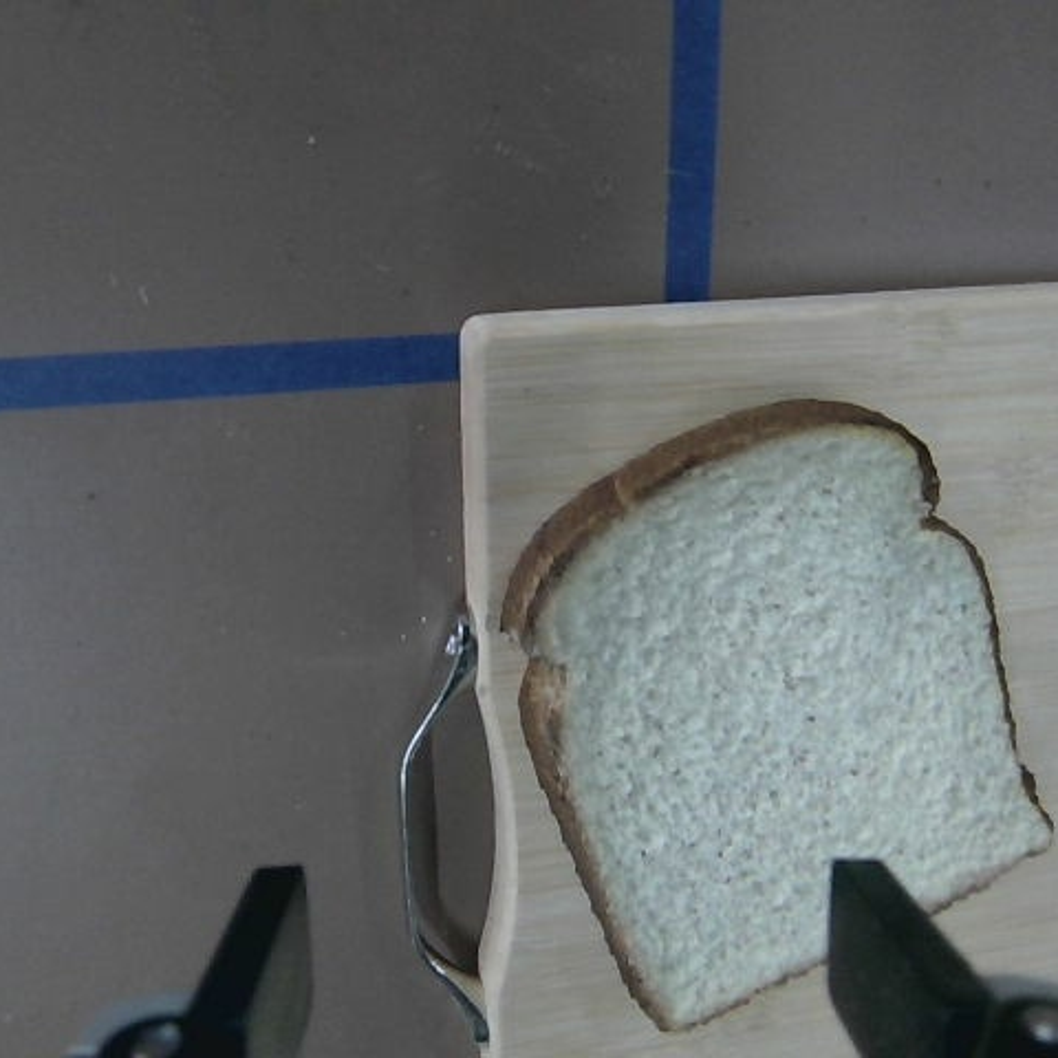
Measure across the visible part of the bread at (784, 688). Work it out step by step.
True size: about 10.3 cm
Edges: (545, 790), (990, 602)
Size in the image = sqrt((990 - 545)^2 + (790 - 602)^2) = 483 px
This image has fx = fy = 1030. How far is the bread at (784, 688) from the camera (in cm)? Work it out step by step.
Distance from the camera = focal length * true size / size in the image = 1030 * 10.3 / 483 = 22.0 cm
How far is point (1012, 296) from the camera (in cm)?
21.5
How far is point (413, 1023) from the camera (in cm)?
26.2
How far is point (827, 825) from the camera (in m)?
0.233
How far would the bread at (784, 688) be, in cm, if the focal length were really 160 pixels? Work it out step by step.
Distance from the camera = focal length * true size / size in the image = 160 * 10.3 / 483 = 3.4 cm
